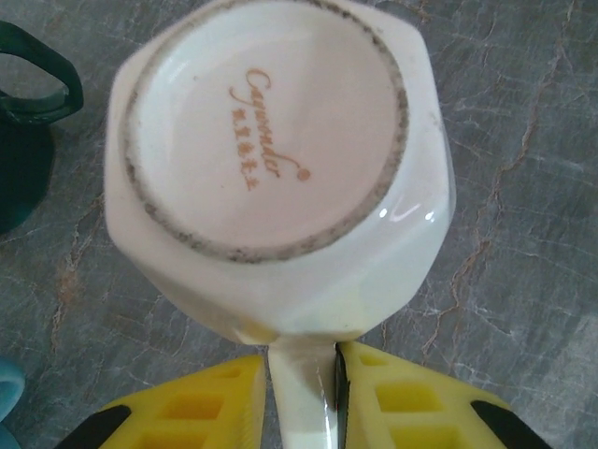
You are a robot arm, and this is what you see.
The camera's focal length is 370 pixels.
Compared with the white mug located at (281, 184), which side edge of the frame is the dark green mug located at (25, 117) farther from, right or left?
=> right
Sorting objects by depth in ascending order, with depth measured from the camera, which comes last, the white mug located at (281, 184) or the dark green mug located at (25, 117)?
=> the dark green mug
Which side of the white mug located at (281, 184) needs a block so the dark green mug located at (25, 117) can't slide sideways into it, right or left, from the camera's view?
=> left
Suppose we store range-from-camera for the dark green mug located at (25, 117) and the white mug located at (281, 184). Which gets the minimum of the two ranges, the dark green mug located at (25, 117) or the white mug located at (281, 184)?
=> the white mug
